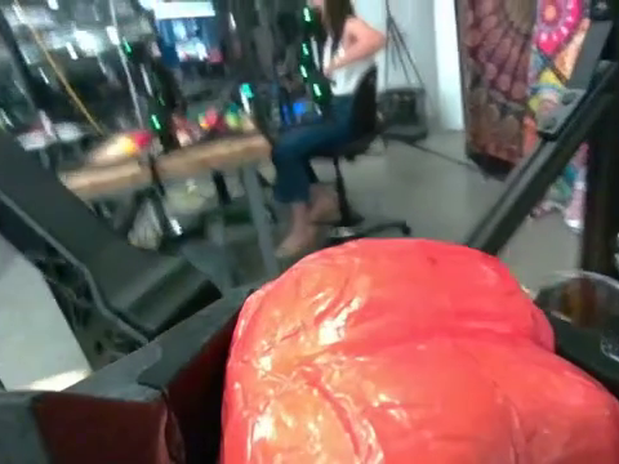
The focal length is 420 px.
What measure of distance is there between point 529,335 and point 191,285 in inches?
9.15

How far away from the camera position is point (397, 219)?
7.271ft

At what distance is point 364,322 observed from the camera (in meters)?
0.08

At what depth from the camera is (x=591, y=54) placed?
26.7cm

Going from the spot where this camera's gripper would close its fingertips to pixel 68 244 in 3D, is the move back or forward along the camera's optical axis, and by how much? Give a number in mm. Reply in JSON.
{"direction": "forward", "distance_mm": 149}

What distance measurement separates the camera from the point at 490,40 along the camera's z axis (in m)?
2.47

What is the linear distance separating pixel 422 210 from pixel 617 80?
6.701 ft

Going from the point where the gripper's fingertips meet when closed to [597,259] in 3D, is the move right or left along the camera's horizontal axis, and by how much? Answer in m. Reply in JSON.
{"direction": "right", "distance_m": 0.216}

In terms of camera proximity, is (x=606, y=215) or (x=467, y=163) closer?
(x=606, y=215)

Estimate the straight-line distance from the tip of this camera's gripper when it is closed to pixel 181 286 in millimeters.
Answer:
190

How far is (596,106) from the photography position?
268 mm

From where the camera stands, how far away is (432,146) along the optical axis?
10.984ft

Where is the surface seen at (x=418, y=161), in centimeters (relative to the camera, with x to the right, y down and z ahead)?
(80.4, -51.7, 304.9)

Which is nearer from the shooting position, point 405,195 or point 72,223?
point 72,223

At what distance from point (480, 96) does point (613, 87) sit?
8.764 ft

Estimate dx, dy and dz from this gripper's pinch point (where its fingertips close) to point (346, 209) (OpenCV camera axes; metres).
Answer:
(0.185, -0.141, 2.142)

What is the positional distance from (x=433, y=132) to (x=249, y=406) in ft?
12.49

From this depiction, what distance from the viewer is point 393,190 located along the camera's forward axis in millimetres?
2624

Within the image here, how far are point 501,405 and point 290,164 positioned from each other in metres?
1.68

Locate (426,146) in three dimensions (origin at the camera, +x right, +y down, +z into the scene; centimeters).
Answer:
(95.7, -70.1, 338.6)

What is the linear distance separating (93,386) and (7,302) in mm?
3040

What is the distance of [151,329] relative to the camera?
0.24 metres

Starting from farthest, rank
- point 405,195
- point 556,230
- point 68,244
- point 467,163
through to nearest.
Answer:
point 467,163
point 405,195
point 556,230
point 68,244

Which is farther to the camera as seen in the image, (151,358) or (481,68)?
(481,68)

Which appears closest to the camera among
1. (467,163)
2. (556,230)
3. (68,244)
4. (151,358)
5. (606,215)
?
(151,358)

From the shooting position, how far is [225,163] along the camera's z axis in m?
1.06

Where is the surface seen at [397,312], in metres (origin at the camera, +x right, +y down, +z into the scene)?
(0.016, 0.015, 0.076)
